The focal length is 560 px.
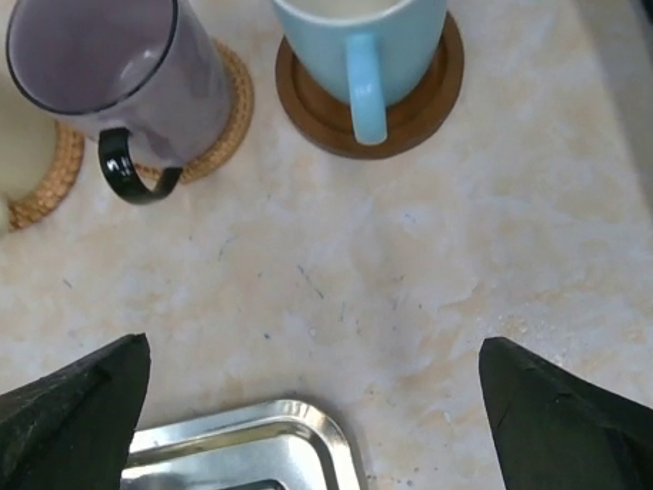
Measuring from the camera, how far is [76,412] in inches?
4.13

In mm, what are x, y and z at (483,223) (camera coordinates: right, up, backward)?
(85, 11, -303)

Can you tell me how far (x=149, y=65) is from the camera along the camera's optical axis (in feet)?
1.088

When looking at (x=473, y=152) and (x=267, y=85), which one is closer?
(x=473, y=152)

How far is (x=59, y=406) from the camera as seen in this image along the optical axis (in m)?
0.098

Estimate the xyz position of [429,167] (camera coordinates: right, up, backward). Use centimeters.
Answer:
(5.7, 4.3, -31.5)

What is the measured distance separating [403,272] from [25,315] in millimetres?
232

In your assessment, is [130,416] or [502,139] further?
[502,139]

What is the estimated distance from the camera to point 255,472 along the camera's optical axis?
295 mm

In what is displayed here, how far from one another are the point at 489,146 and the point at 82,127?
210 mm

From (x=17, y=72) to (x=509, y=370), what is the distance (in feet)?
0.843

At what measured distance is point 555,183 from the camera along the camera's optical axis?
0.301m

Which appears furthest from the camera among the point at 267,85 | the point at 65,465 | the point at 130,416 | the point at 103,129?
the point at 267,85

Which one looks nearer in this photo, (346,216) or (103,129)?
(103,129)

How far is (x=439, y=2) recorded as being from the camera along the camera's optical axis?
235mm

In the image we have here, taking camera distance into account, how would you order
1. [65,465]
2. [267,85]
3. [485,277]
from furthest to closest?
[267,85] > [485,277] > [65,465]

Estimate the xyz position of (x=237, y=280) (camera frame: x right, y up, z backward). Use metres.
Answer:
(-0.051, -0.021, -0.321)

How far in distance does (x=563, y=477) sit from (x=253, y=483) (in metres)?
0.229

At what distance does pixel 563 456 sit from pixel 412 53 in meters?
0.195

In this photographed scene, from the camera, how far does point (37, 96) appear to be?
0.856 feet

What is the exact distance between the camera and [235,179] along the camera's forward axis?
0.335m

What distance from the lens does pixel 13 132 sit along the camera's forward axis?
1.051ft

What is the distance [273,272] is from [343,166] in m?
0.073
